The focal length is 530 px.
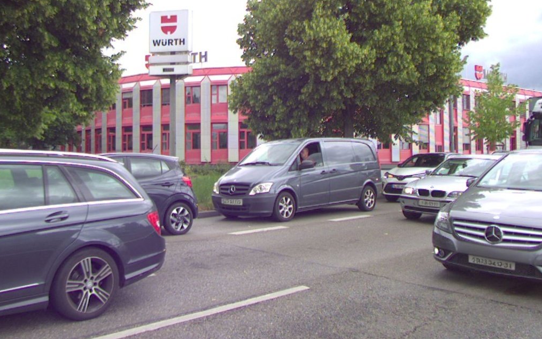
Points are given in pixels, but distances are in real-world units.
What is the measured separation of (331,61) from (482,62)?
39785mm

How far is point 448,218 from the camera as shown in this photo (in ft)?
22.7

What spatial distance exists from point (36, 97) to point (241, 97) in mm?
9541

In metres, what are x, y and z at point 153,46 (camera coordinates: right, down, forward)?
(-6.00, -6.06, 26.36)

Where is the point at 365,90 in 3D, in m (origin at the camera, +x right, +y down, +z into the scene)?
(3.13, -2.59, 18.37)

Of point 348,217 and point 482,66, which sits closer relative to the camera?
point 348,217

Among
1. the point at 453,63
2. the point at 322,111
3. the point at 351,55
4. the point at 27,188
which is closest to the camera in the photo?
the point at 27,188

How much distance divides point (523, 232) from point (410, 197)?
5.82 metres

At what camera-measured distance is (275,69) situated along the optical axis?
1936 cm

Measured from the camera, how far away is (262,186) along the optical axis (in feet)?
37.5

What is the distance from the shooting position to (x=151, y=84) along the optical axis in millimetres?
41360

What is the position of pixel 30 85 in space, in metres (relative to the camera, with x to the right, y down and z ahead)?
(-5.25, -1.75, 10.93)

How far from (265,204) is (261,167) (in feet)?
2.97

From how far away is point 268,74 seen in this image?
63.1 ft

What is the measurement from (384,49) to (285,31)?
373 cm

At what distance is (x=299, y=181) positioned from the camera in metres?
12.0

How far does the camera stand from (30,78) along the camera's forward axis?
10741mm

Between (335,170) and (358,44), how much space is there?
23.8 ft

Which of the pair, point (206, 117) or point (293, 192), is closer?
point (293, 192)

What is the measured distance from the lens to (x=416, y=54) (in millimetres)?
17850

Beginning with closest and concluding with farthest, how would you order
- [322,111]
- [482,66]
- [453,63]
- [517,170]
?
[517,170] → [453,63] → [322,111] → [482,66]

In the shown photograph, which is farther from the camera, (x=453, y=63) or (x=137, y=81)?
(x=137, y=81)

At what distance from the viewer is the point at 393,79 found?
1866 centimetres
